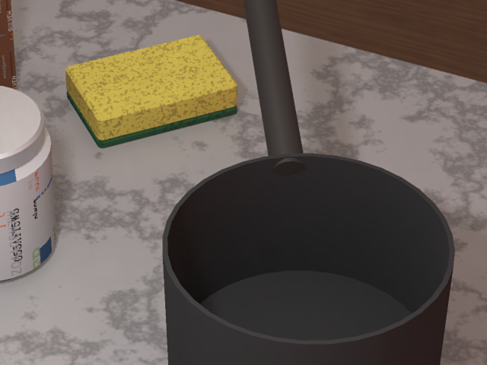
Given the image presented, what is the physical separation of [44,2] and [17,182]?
0.325 m

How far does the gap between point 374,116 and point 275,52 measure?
15.5 centimetres

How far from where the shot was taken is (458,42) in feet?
9.478

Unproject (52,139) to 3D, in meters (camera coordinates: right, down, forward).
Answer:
(-0.132, -0.030, 1.424)

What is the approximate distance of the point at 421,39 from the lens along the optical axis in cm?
289.5

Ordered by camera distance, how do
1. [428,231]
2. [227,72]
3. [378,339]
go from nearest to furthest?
1. [378,339]
2. [428,231]
3. [227,72]

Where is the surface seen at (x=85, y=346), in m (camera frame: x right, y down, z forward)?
(-0.097, 0.101, 1.264)

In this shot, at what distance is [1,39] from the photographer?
1.423m

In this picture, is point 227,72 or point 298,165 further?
point 227,72

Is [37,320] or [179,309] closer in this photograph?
[179,309]

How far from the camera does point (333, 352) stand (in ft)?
3.726

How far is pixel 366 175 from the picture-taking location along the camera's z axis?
1.257 metres

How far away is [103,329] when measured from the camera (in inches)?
50.24

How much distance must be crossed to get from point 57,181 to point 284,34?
235 mm

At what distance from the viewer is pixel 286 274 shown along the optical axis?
1.312 meters

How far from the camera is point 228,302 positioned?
1.291 meters

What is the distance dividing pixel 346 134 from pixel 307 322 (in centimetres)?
20.0
